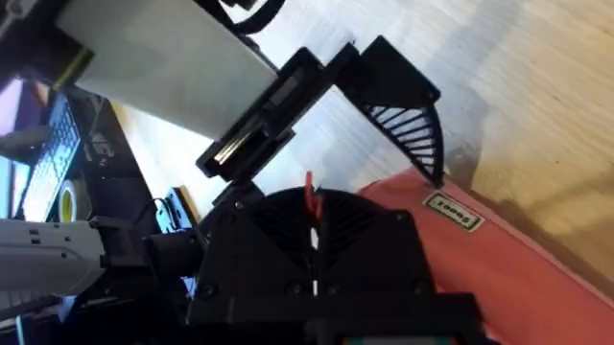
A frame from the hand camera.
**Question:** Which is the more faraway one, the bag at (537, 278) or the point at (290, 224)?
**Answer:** bag at (537, 278)

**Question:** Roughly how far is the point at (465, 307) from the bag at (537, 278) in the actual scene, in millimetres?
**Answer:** 137

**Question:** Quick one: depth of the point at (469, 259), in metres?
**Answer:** 0.209

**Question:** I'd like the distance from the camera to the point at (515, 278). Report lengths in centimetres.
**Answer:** 20.0

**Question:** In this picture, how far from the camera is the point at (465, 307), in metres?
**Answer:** 0.097

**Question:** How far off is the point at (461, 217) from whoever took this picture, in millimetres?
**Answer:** 232

